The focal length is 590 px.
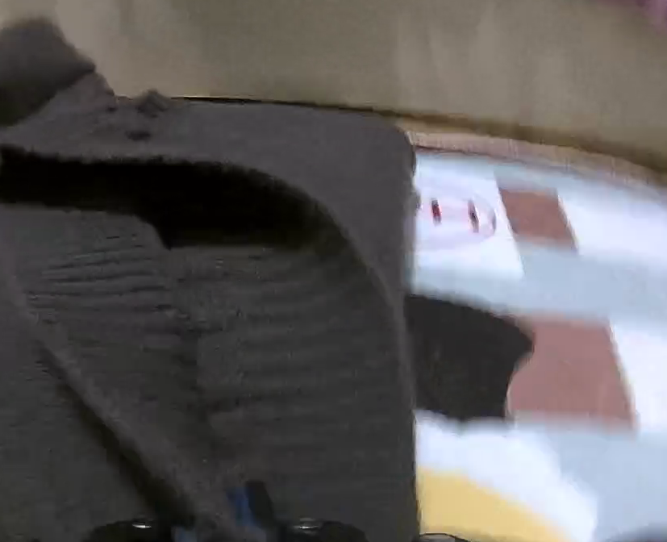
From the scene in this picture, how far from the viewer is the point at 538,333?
0.939 ft

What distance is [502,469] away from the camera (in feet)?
0.737

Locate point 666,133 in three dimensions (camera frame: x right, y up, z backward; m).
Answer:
(0.296, 0.130, -0.459)

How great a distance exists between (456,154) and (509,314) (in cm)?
16.2

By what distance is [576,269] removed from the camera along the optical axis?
1.087 ft

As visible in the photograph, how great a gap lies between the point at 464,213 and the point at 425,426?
0.162 meters

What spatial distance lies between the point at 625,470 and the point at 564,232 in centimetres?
17.0

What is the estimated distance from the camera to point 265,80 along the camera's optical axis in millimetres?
475

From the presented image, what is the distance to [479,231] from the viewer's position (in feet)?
1.135

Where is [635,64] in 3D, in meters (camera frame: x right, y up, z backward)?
(0.254, 0.176, -0.430)

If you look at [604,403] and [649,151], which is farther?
[649,151]

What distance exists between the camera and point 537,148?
0.452 metres

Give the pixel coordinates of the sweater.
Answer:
(154,319)

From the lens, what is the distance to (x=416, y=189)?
373mm

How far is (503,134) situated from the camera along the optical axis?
1.600ft

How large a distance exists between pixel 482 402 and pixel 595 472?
5.9 centimetres

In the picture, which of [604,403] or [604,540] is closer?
[604,540]

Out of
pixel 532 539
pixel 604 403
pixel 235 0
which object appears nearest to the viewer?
pixel 532 539
